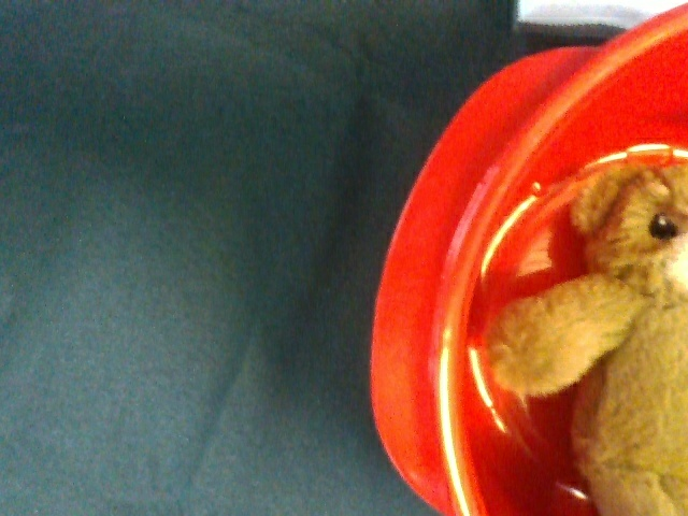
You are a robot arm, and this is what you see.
Operator: Find the distance between the spot at pixel <347, 106> and the camera. In centimeters, please. Leave out the unit.
Robot: 23.8
Operator: What's the z-distance of the spot at pixel <235, 65> from the camera, in centimeters? Leave out the unit.
Robot: 23.9
Operator: Estimate the distance between the camera and the spot at pixel <151, 249>. In centimeters, please. Leave out the unit.
Robot: 24.0
Operator: The spot at pixel <486, 435> — depth, in centimeters? Leave out the unit.
Robot: 22.8
Operator: If you stretched a string from the spot at pixel <144, 296> straight to the spot at pixel <347, 106>, how long would it be, in centimeters? Leave out the unit.
Robot: 10.2
Operator: Tell me if the spot at pixel <536, 209> is nearer to the camera than 50 centimetres. Return a boolean.
Robot: true
Operator: What depth would a depth sensor at the camera report for the spot at pixel <144, 296>, in centimeters? Leave out the unit.
Robot: 24.0
Operator: Need depth of the spot at pixel <527, 211> from the camera. In centimeters, please. Leave out the unit.
Robot: 22.6
